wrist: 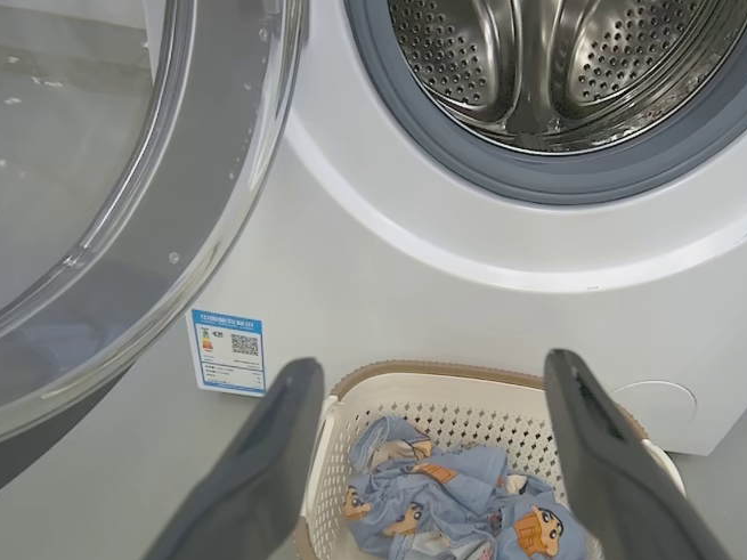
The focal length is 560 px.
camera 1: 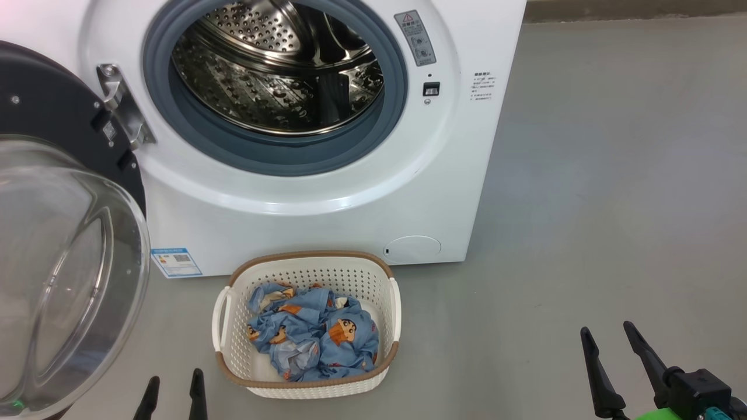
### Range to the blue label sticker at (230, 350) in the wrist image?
~0.537 metres

